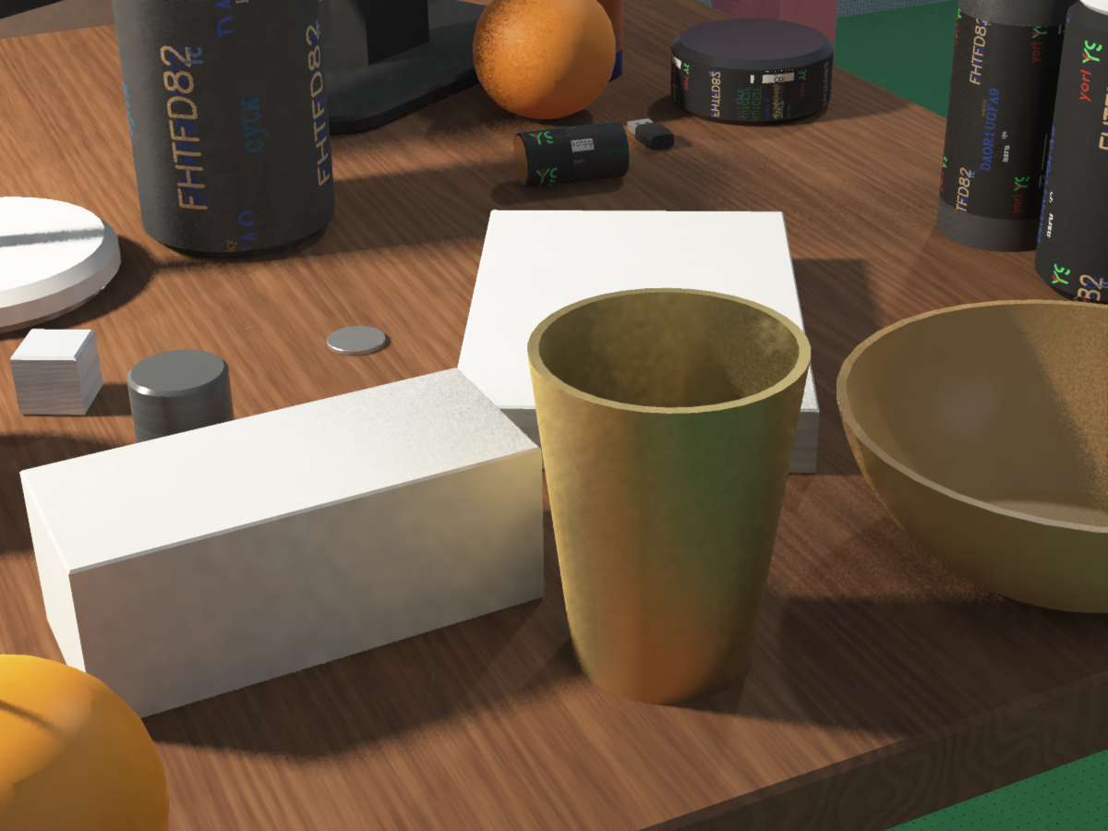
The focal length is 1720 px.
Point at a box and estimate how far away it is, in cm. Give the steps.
Location: (286, 538)
Edge pixels: (265, 412), (324, 662)
Size in pixels = sqrt((324 - 265)**2 + (662 - 412)**2) = 257 px
Actual size ~ 7.6 cm
Depth = focal length * actual size / size in pixels = 1720 * 7.6 / 257 = 50.9 cm
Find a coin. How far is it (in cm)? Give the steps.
Location: (355, 340)
Edge pixels: (327, 340), (384, 340)
Size in pixels = 384 - 327 = 57 px
Actual size ~ 2.2 cm
Depth = focal length * actual size / size in pixels = 1720 * 2.2 / 57 = 66.4 cm
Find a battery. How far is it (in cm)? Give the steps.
Location: (571, 154)
Edge pixels: (514, 161), (628, 148)
Size in pixels = sqrt((628 - 514)**2 + (161 - 148)**2) = 115 px
Actual size ~ 5.4 cm
Depth = focal length * actual size / size in pixels = 1720 * 5.4 / 115 = 80.8 cm
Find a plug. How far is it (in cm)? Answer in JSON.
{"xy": [651, 134], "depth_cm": 85.3}
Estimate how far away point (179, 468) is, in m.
0.48
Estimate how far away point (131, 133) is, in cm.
73.6
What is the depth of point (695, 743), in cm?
45.4
